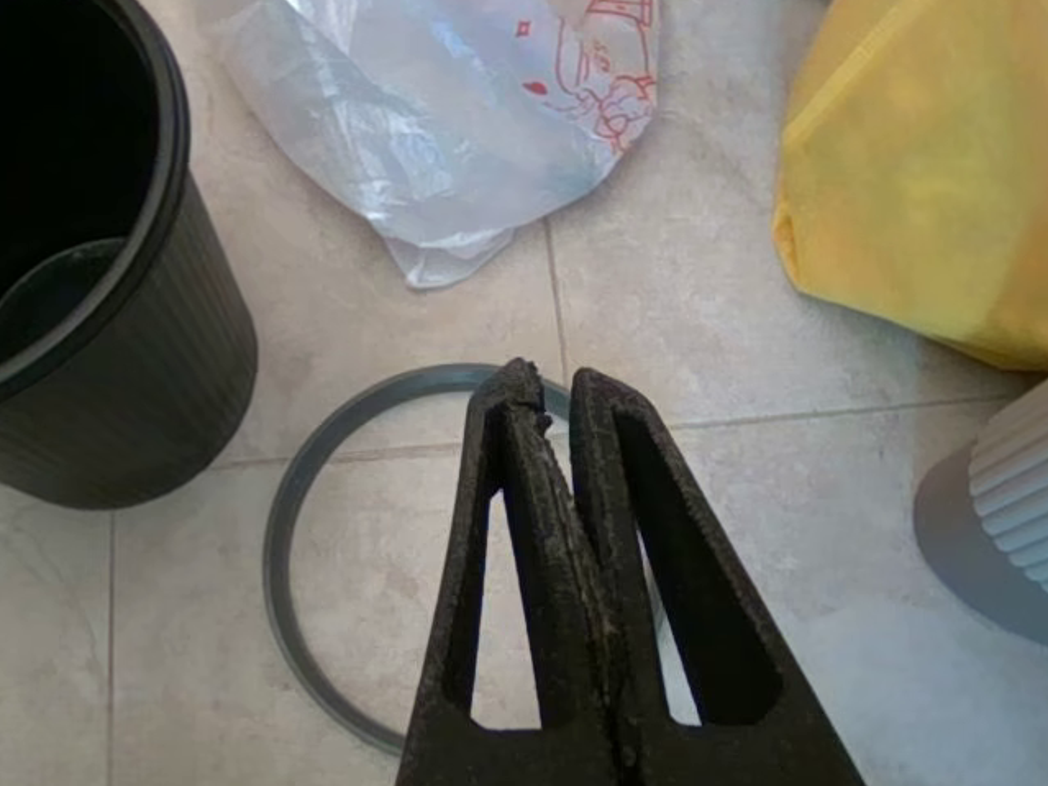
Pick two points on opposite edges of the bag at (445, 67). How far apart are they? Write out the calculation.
Actual span ≈ 27.1 cm
Edge pixels: (227, 67), (653, 67)
Span in the image = 653 - 227 = 426 px
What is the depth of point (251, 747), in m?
0.621
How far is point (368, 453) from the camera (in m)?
0.666
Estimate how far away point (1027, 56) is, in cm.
46.1
